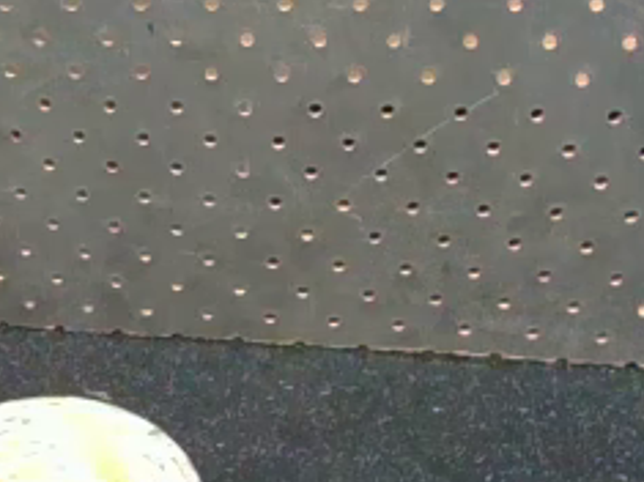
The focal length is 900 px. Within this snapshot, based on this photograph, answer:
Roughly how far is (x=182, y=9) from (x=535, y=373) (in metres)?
0.199

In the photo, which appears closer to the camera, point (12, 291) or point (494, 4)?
point (494, 4)

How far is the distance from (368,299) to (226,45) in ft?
0.388

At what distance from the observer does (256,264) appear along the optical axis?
0.369 metres

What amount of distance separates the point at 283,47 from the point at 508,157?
0.091 m

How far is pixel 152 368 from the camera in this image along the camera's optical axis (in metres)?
0.366

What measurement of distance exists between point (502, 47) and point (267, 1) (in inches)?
3.22

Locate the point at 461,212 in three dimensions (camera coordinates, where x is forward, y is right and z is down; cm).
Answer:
(35.9, 5.0, -1.1)

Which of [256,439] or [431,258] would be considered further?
[431,258]

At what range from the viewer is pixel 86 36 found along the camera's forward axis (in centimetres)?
32.6

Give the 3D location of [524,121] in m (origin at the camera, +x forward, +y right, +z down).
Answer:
(0.343, 0.068, -0.042)

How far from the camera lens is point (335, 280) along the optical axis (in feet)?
1.222

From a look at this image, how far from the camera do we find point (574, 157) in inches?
13.79

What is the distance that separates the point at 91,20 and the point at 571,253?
0.653ft

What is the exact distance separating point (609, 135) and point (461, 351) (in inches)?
3.96

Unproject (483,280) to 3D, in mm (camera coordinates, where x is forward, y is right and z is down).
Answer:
(372, 59, 16)

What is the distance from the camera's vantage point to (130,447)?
0.872 ft

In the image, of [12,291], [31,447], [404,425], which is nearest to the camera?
[31,447]

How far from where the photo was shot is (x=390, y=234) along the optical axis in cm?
36.3

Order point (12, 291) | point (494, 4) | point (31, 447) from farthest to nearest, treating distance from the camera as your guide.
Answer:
point (12, 291), point (494, 4), point (31, 447)

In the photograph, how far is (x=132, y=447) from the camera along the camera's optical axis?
0.869 feet

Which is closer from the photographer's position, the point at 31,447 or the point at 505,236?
the point at 31,447

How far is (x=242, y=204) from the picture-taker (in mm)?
357
